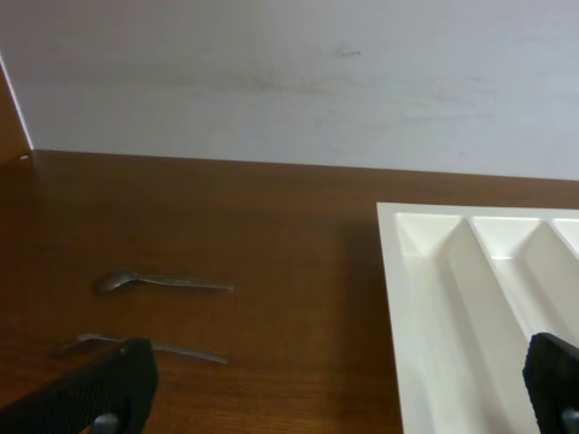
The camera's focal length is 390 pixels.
Operator: Looking down from my wrist, is the thin metal utensil near (x=83, y=338) off to my left? (Y/N)
Robot: Y
Operator: Is the metal spoon near (x=118, y=277) inside 80 cm of the manipulator's finger tips? (Y/N)
Robot: Y
Operator: How far forward of the tool tip is the thin metal utensil near (x=83, y=338), along the tool axis in centimeters? No need to be exact.
Robot: 16 cm
